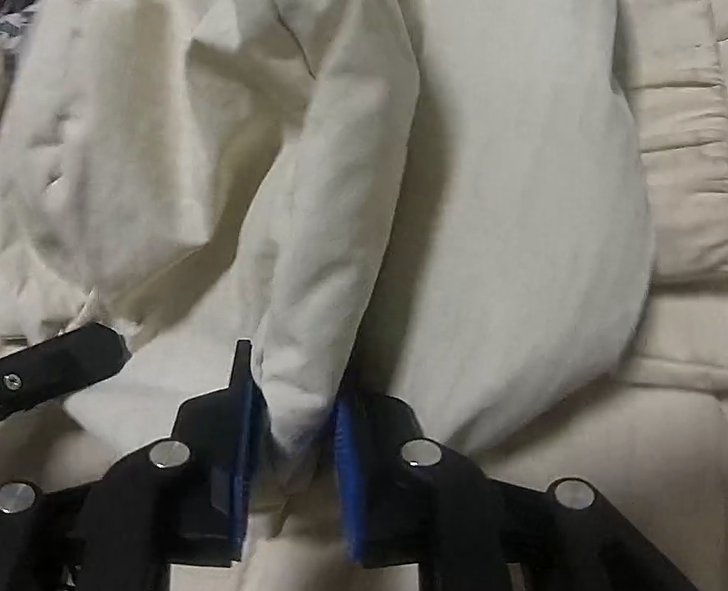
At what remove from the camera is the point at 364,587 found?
0.122m

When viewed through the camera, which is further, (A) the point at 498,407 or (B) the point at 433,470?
(A) the point at 498,407

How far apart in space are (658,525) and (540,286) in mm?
68

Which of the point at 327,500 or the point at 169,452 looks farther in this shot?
the point at 327,500

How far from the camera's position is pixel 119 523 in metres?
0.062

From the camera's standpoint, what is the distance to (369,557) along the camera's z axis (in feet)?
0.235

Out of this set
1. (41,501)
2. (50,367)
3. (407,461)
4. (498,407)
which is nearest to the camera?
(41,501)

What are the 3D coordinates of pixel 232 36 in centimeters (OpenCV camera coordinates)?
(-3.1, -6.3, 10.9)

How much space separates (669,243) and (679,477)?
0.190ft

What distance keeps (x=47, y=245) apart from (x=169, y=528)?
0.473 ft

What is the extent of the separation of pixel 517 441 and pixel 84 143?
15.2cm

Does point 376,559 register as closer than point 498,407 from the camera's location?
Yes

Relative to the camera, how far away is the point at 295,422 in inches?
4.18

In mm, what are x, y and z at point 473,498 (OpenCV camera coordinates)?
(18, 32, 73)

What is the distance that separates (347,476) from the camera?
8.5cm

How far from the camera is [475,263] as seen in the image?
0.344ft

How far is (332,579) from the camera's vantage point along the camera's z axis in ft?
0.417

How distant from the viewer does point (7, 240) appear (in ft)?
0.653

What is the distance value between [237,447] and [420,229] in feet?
0.196

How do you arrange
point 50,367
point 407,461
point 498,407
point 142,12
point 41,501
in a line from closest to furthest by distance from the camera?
1. point 41,501
2. point 407,461
3. point 498,407
4. point 142,12
5. point 50,367

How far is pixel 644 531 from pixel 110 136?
17.9 cm

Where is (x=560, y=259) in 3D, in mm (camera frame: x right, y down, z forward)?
(40, -6, 97)

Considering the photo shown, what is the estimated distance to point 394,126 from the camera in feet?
0.321
